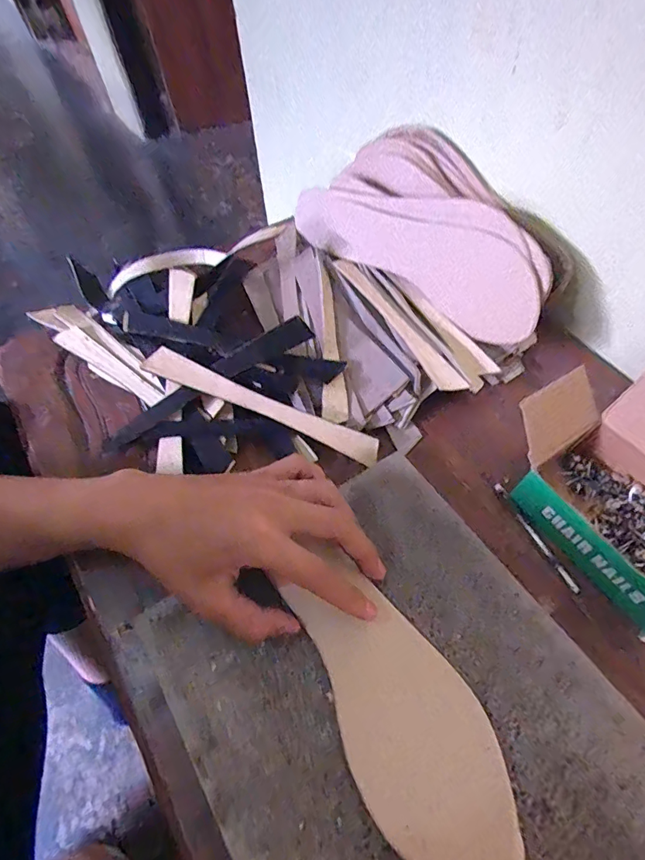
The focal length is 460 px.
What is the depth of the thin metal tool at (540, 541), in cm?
32.4
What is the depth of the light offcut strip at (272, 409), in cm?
35.0
